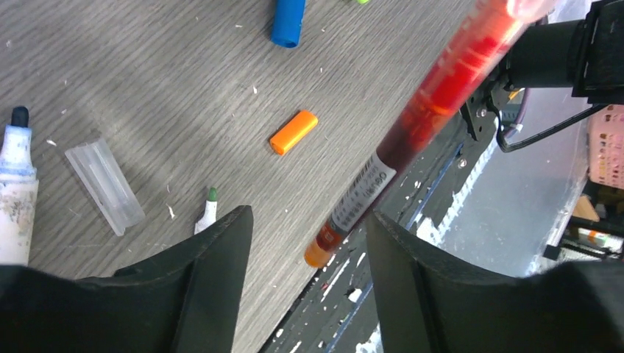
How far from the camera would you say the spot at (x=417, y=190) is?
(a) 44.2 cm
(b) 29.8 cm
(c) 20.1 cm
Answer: (b)
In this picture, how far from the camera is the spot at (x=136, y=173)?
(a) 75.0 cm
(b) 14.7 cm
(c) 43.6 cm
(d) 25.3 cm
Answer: (b)
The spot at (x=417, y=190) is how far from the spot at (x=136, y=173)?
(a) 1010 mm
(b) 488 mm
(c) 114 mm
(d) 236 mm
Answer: (d)
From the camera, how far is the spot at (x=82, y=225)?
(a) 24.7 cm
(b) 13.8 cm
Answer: (b)
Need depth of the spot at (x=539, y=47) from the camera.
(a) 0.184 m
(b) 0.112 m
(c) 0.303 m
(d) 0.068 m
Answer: (c)
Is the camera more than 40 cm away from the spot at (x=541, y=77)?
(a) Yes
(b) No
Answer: (b)
